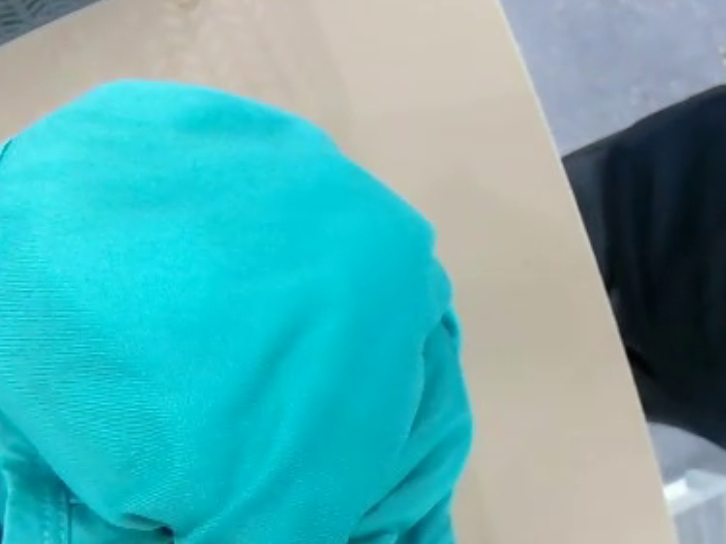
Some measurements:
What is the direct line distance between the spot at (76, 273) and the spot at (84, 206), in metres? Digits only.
0.013
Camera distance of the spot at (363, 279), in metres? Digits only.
0.127
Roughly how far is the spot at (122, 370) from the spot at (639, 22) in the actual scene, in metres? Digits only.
1.566
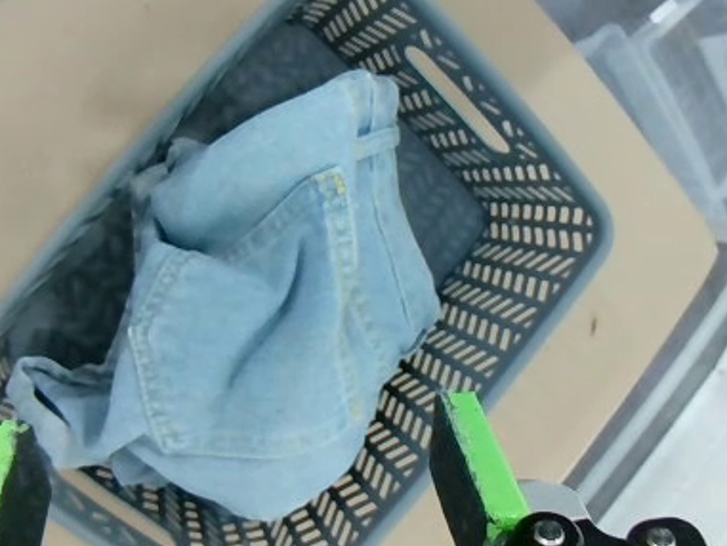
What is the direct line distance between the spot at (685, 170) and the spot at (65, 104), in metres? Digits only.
1.478
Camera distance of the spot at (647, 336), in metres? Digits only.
0.539
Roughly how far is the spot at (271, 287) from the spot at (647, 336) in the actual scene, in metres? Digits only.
0.362
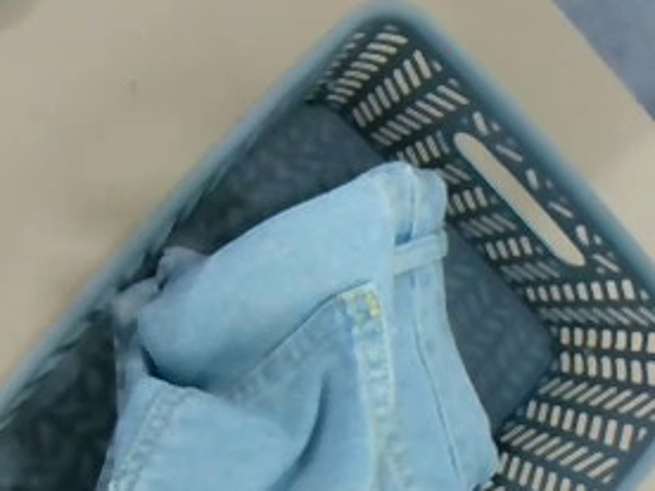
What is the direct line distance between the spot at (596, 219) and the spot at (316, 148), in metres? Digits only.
0.153
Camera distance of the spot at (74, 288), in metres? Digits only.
0.406
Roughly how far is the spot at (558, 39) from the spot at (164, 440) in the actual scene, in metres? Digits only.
0.319
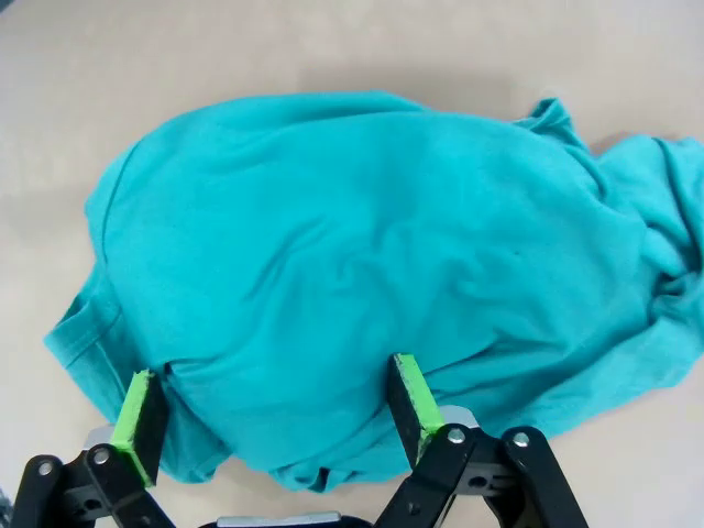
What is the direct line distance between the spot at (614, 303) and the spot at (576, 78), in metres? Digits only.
0.089
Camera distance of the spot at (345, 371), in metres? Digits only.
0.128
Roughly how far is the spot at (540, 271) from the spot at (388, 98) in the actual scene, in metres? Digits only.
0.073
